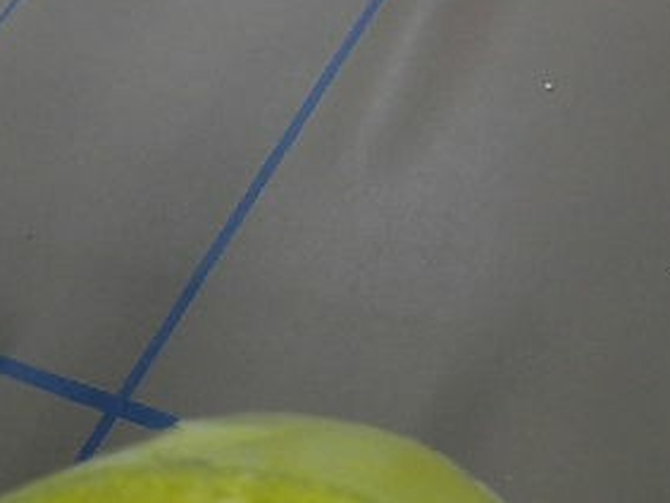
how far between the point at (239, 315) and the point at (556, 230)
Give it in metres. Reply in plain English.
The distance separating the point at (239, 315) and the point at (556, 230) is roughly 0.177m.
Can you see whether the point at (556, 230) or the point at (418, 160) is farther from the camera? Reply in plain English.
Between the point at (556, 230) and the point at (418, 160), the one lying at greater depth is the point at (418, 160).
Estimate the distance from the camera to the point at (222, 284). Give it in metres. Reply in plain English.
Relative to the camera, the point at (222, 284) sits at a depth of 0.607m.
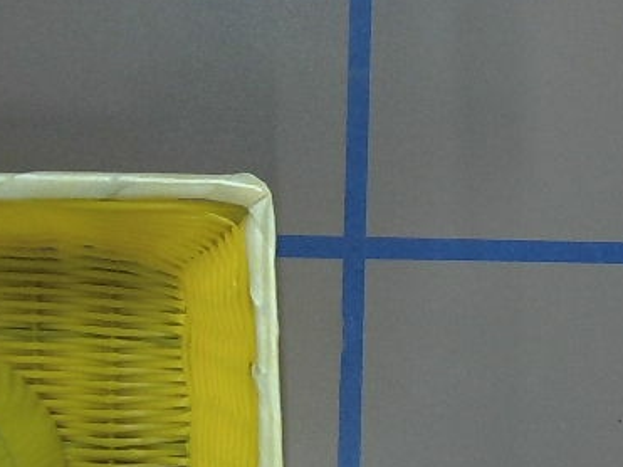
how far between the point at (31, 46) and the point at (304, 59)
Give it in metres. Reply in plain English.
The distance separating the point at (31, 46) and the point at (304, 59) is roughly 0.118m.
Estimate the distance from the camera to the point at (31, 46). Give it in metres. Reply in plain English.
Relative to the camera, the point at (31, 46) sits at a depth of 0.348m.
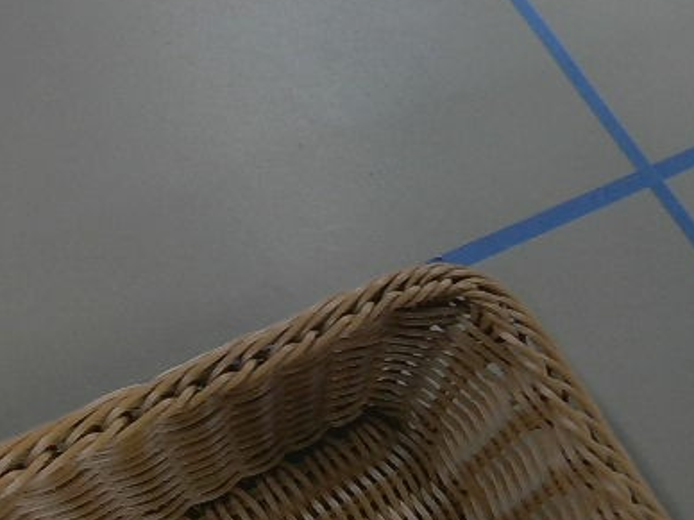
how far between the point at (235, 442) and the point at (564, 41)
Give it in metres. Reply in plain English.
The distance separating the point at (235, 442) and the point at (564, 41) is roughly 0.306m.
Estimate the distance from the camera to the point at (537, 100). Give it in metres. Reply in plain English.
Relative to the camera, the point at (537, 100) sits at a depth of 0.447m.
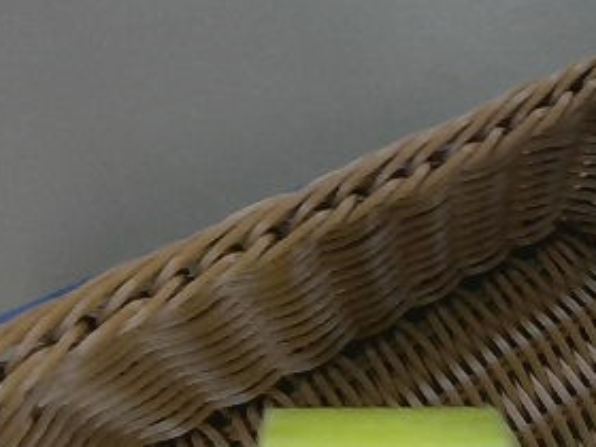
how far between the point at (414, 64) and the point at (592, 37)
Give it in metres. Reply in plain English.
The distance separating the point at (414, 64) and the point at (592, 37) is roughly 0.070m.
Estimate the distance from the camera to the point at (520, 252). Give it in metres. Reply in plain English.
Relative to the camera, the point at (520, 252) sits at a depth of 0.306m.
